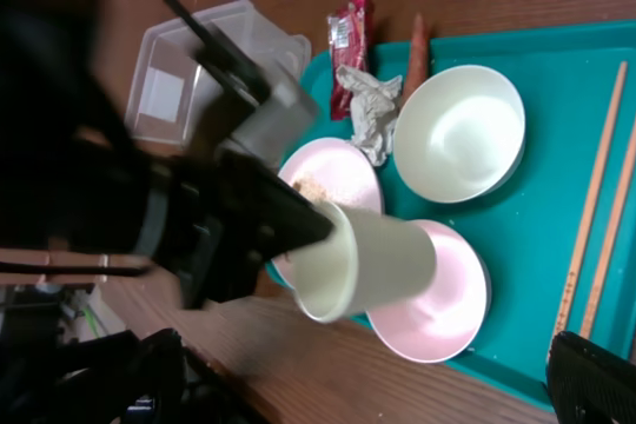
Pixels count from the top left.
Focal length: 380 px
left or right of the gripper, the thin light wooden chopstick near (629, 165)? right
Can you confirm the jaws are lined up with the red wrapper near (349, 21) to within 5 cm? no
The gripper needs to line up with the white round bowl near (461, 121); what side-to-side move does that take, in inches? 3 in to the right
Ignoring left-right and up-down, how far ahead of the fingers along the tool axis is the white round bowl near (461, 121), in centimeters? 29 cm
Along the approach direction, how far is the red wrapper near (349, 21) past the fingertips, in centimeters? 41 cm
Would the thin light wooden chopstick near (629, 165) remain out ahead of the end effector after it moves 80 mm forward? yes
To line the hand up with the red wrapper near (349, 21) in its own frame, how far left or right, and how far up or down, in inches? 1 in to the left, 3 in up
